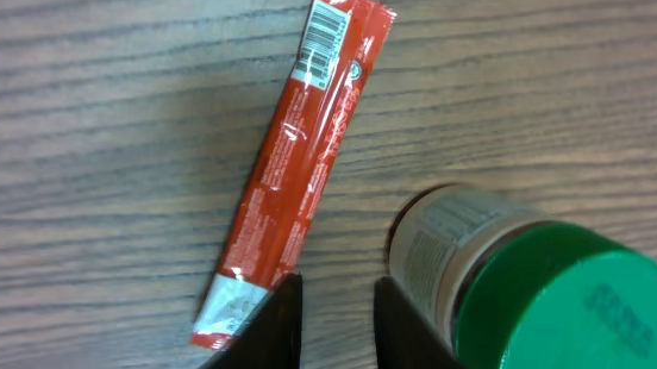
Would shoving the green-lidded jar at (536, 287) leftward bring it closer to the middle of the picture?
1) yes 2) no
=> 1) yes
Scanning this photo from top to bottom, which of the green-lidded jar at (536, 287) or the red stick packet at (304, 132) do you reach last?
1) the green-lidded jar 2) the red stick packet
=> 1) the green-lidded jar
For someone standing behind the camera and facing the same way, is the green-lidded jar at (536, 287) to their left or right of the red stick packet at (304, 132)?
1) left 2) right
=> 2) right
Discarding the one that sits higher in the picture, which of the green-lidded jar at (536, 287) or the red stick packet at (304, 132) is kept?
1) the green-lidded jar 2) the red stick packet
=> 1) the green-lidded jar
